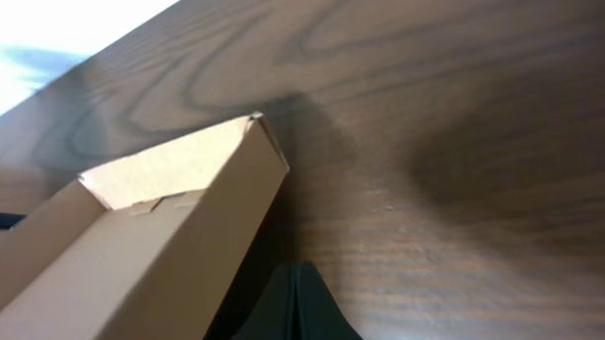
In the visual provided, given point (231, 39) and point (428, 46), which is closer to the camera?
point (428, 46)

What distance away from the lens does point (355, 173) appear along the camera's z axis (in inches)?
7.12

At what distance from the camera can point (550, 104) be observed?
0.463ft

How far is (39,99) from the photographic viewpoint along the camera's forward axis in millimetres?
428

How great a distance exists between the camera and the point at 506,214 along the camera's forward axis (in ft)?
0.47

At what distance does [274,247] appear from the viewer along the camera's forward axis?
0.20 m

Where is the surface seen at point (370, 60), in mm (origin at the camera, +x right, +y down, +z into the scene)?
(40, -65, 188)

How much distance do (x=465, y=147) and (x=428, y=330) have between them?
8.9cm

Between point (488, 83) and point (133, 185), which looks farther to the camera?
point (133, 185)

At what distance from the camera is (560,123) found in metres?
0.14

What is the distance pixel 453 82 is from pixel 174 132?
21.4 centimetres

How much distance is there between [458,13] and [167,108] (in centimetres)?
23.1

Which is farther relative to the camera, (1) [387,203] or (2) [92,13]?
(2) [92,13]

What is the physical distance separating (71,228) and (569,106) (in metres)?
0.33

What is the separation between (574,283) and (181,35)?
1.038 feet

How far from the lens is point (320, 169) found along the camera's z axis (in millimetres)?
193

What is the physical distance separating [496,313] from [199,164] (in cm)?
17.9

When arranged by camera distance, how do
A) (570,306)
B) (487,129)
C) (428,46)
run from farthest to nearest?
(428,46) → (487,129) → (570,306)

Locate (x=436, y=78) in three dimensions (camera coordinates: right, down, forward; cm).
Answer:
(7.1, -4.8, 16.7)

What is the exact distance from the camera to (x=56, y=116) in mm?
390

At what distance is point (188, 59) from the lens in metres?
0.27

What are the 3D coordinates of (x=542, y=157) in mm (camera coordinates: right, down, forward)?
(105, -6, 140)

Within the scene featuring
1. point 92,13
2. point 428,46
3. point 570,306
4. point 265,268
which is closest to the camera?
point 570,306
